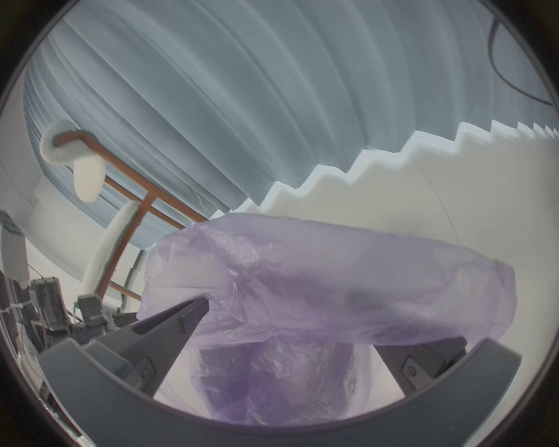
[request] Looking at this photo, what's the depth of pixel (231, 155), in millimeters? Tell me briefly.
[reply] Close to 503 millimeters.
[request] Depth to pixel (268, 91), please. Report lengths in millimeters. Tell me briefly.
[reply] Roughly 342 millimeters.
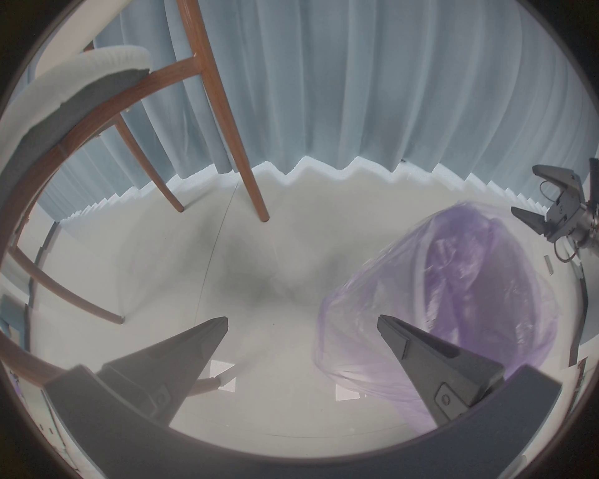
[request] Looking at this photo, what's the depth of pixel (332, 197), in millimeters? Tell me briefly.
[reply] Close to 492 millimeters.
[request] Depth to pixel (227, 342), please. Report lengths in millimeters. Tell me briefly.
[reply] Roughly 297 millimeters.
